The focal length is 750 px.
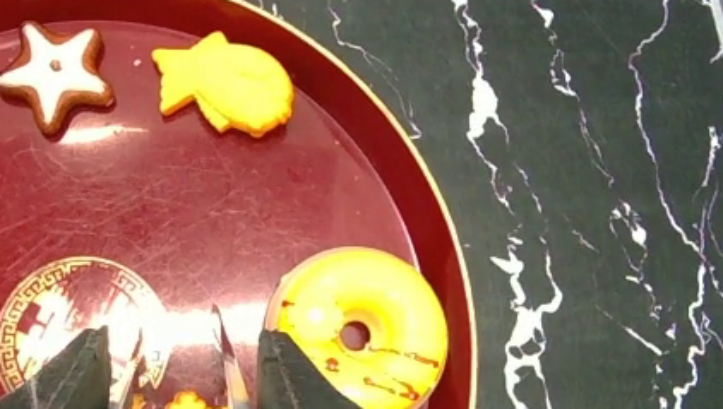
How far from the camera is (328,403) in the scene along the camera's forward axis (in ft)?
0.332

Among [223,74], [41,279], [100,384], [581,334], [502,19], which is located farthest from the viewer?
[502,19]

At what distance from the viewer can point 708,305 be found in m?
0.337

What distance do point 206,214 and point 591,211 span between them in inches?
6.43

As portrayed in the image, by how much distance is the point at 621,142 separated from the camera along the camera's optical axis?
1.144 feet

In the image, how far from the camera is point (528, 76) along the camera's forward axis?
13.74 inches

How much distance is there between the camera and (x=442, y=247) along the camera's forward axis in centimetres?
29.8

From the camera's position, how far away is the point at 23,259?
0.283 m

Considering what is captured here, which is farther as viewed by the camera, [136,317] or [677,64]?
[677,64]

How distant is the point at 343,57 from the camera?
335 mm

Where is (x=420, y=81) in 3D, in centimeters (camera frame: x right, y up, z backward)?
(2.4, 5.3, -33.9)

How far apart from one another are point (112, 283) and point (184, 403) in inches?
2.23

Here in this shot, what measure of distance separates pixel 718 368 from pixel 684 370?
0.014 meters

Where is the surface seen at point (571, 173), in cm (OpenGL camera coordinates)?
(8.7, 1.2, -34.1)

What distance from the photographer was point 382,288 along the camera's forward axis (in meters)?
0.279

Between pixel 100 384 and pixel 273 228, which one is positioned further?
pixel 273 228

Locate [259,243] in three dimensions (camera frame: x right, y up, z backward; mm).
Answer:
(-43, -16, -304)

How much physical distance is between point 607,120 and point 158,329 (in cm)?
21.3

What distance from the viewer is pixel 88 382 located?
114 mm

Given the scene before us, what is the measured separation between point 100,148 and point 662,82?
0.247m

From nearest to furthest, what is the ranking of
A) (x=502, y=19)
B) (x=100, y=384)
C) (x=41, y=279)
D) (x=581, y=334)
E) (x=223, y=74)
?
(x=100, y=384) → (x=41, y=279) → (x=223, y=74) → (x=581, y=334) → (x=502, y=19)

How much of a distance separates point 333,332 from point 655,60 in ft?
0.649

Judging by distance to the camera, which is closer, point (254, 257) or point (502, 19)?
point (254, 257)
